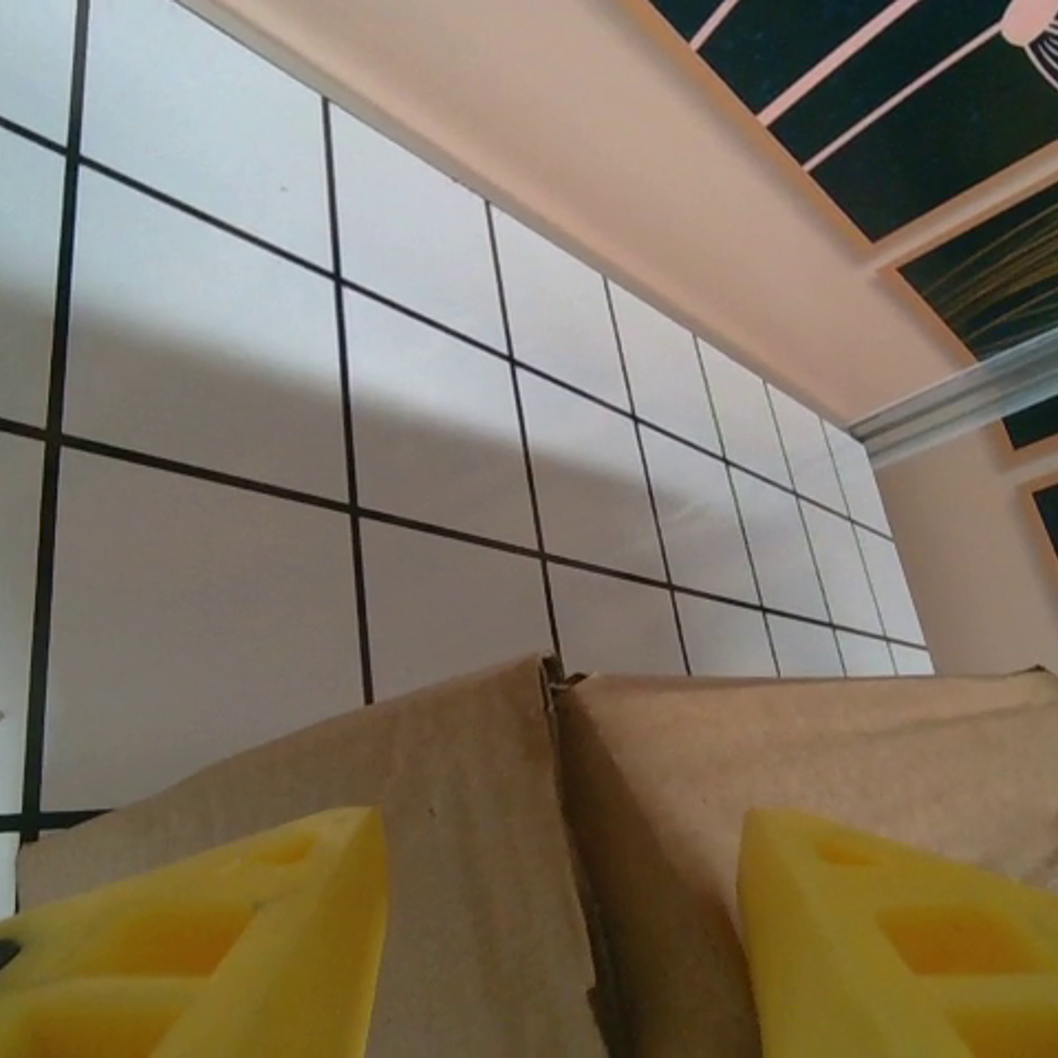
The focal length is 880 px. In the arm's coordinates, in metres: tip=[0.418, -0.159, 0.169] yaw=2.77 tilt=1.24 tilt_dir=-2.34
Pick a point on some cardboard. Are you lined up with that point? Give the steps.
Cardboard: at (995, 772)
Going straight down, the gripper lands at: (503, 864)
Gap right in the picture ≈ 0.139 m
Gap up in the picture ≈ 0.041 m
Picture right, in the arm's axes = (cos(yaw), sin(yaw)) = (cos(2.77), sin(2.77)) = (-0.932, 0.363)
Picture up, in the arm's axes = (-sin(yaw), cos(yaw)) = (-0.363, -0.932)
Move = gap right * picture right + gap up * picture up = 0.139 * (-0.932, 0.363) + 0.041 * (-0.363, -0.932) = (-0.144, 0.012) m
Target = tip + move = (0.418, -0.159) + (-0.144, 0.012) = (0.274, -0.147) m
Distance to move = sqrt((-0.144)^2 + 0.012^2) = 0.144 m
Lined up (within 0.02 m)? 0.144 >= 0.02, so no
